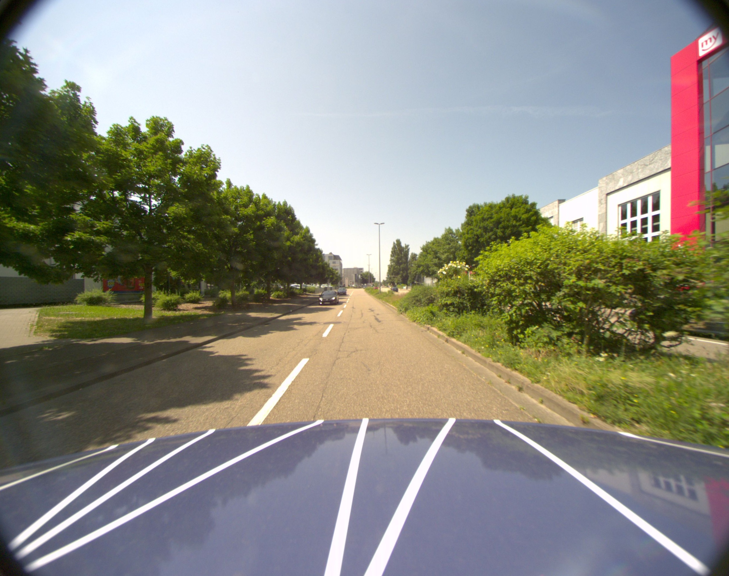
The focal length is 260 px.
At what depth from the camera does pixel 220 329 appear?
34.4ft

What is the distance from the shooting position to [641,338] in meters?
4.27

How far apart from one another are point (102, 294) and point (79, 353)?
12148mm

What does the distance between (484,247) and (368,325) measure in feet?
76.1

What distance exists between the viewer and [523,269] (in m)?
4.67

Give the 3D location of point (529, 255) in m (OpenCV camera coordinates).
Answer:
(3.04, -0.65, 4.76)

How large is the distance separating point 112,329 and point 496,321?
1351cm

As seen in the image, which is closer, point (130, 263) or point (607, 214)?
point (130, 263)

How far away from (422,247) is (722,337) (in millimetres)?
78354

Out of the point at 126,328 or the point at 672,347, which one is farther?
the point at 126,328

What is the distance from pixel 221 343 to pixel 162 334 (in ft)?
8.66

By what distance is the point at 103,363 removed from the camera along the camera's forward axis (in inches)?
230

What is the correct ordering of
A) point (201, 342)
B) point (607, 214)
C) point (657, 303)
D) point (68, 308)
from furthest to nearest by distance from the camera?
point (607, 214) > point (68, 308) > point (201, 342) > point (657, 303)

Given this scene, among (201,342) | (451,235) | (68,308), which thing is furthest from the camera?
(451,235)

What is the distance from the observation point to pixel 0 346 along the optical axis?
710cm

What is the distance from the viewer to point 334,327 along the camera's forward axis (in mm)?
11104

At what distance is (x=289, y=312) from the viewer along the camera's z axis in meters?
17.7

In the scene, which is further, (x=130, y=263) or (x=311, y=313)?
(x=311, y=313)

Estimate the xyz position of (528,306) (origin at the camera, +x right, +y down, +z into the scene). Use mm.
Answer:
(2976, 284, 4704)

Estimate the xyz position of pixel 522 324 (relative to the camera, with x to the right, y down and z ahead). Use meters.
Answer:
(2.85, 0.62, 4.67)

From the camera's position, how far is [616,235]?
27188 millimetres

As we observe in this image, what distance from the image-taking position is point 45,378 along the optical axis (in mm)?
4892

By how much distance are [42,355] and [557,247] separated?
11.7 m
